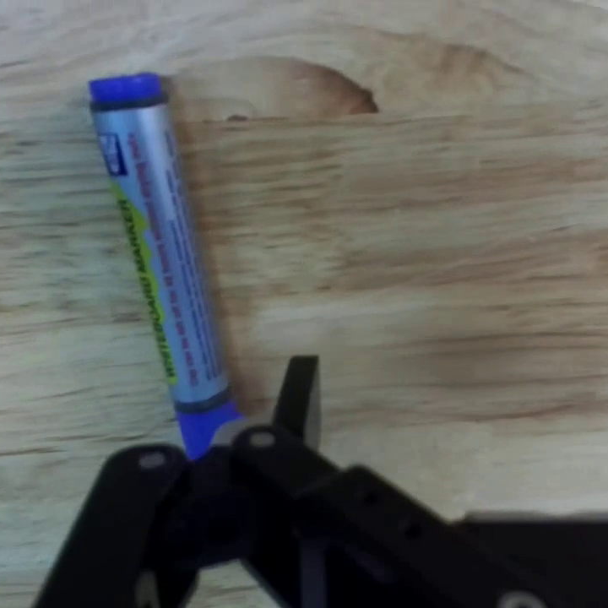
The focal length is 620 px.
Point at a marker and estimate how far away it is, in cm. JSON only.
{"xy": [162, 261], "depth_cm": 16.3}
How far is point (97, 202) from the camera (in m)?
0.174
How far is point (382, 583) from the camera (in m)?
0.081
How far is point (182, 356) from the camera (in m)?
0.174
